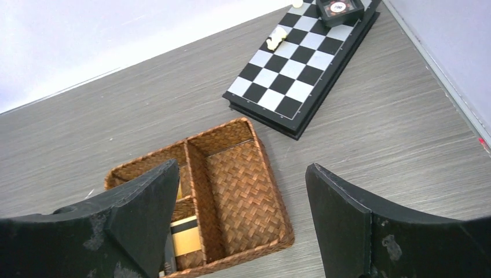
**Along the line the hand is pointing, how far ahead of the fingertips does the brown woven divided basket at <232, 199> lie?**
approx. 4.1 inches

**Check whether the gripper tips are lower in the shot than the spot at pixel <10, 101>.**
yes

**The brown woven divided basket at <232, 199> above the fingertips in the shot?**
no

